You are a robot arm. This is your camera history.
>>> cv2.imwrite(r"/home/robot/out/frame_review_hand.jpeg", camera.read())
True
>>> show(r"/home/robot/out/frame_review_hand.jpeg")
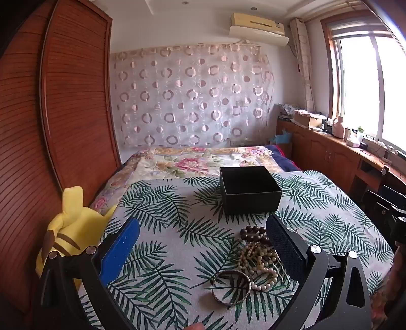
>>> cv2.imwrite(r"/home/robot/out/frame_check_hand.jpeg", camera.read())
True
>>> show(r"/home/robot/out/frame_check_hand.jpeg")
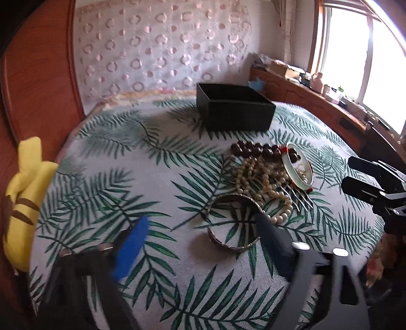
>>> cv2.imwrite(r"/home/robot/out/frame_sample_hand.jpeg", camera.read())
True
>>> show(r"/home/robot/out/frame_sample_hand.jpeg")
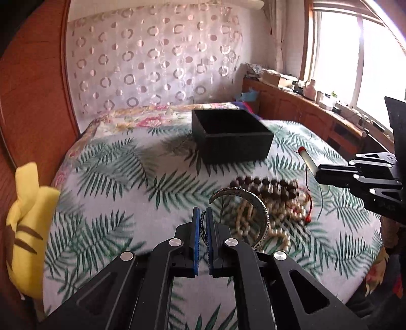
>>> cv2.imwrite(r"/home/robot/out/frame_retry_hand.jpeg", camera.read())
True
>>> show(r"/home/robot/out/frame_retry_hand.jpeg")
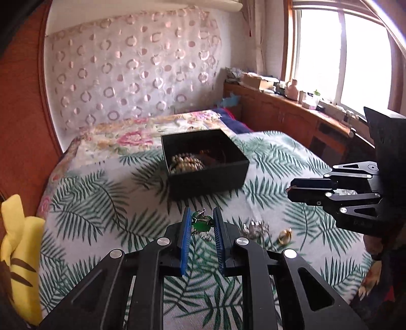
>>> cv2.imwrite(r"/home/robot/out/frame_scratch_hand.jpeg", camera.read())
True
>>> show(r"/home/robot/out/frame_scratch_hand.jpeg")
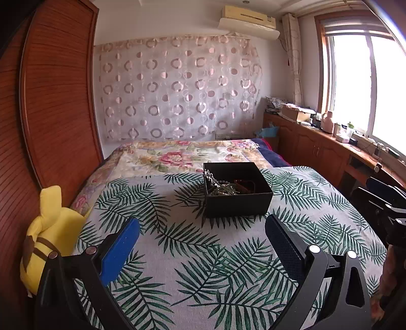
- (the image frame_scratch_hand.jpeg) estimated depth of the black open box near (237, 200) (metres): 0.27
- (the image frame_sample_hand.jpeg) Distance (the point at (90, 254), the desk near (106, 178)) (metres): 0.14
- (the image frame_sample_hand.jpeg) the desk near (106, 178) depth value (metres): 0.23
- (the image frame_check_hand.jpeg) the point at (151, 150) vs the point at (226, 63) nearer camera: point at (151, 150)
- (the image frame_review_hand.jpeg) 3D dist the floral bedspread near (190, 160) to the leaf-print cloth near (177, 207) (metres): 1.01
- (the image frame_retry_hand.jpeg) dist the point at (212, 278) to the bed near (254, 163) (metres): 0.25
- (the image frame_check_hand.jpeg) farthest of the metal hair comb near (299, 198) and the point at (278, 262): metal hair comb near (299, 198)
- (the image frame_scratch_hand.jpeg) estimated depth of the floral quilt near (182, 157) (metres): 1.23
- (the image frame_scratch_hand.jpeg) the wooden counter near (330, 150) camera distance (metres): 1.08
